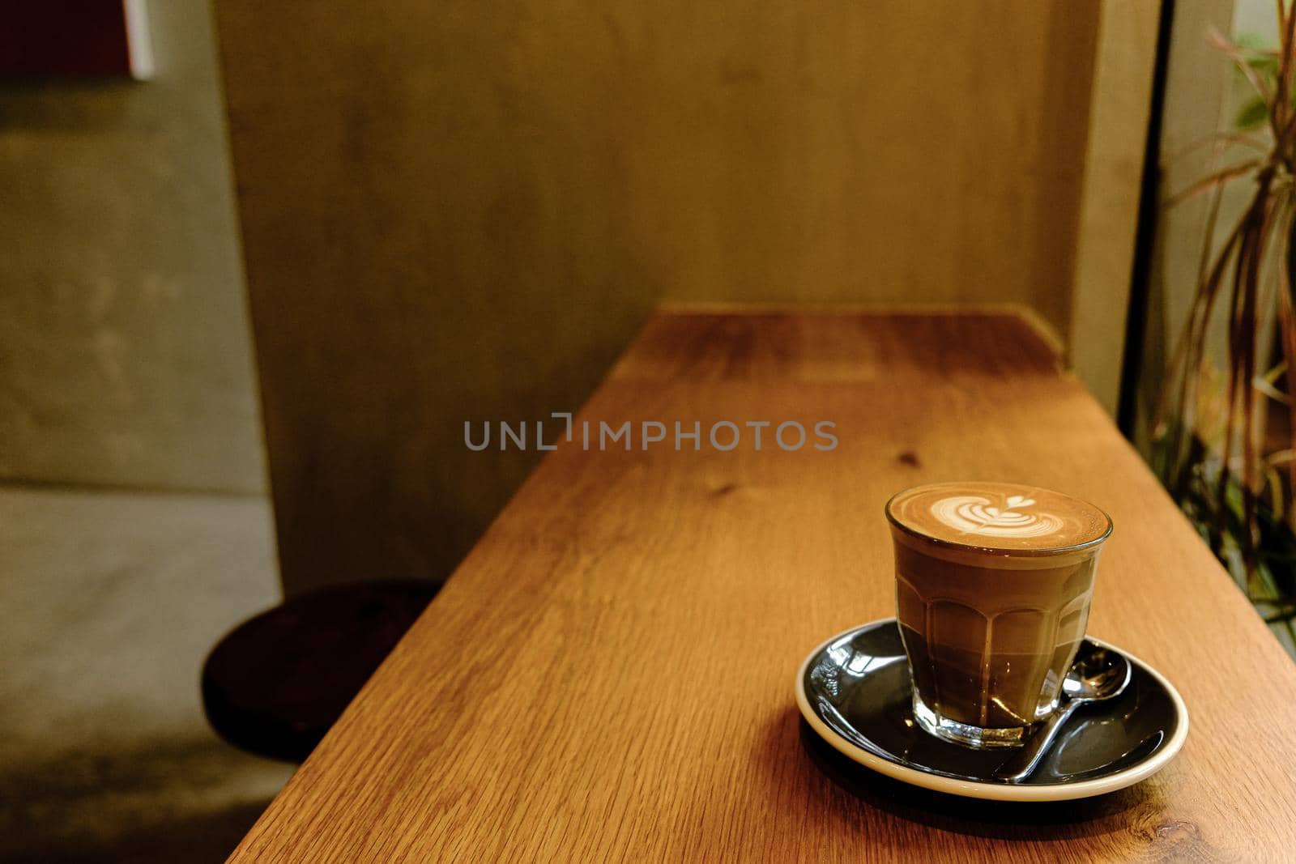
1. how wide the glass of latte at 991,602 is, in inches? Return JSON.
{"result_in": 3}
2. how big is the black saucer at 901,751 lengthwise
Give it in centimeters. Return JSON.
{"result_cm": 14}
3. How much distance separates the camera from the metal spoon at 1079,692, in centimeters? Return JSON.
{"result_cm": 56}
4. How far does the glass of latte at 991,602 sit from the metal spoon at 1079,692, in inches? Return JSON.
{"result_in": 3}
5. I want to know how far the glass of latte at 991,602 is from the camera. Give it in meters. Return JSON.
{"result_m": 0.52}
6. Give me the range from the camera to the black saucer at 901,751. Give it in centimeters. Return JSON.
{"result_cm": 53}
